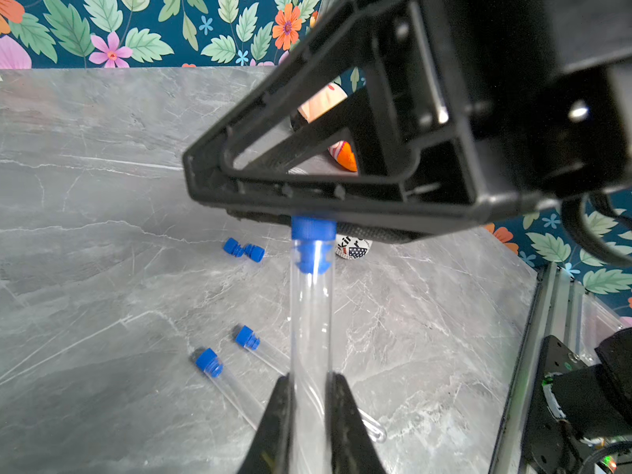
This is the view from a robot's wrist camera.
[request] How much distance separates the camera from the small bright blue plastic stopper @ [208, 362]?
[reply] 0.221 metres
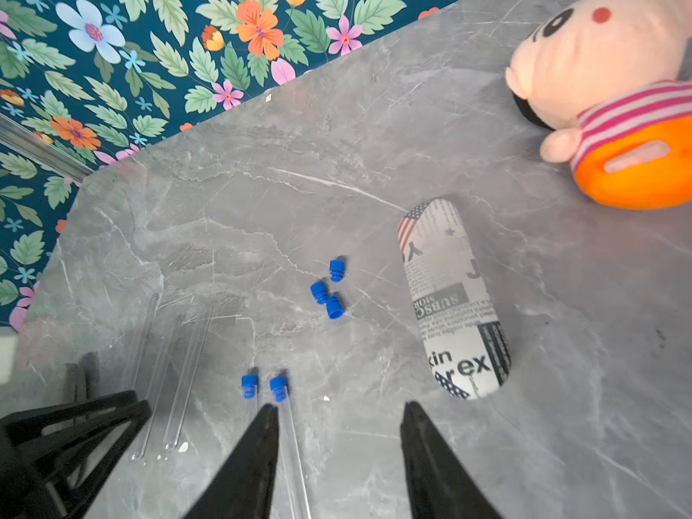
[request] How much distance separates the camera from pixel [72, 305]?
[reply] 0.495 metres
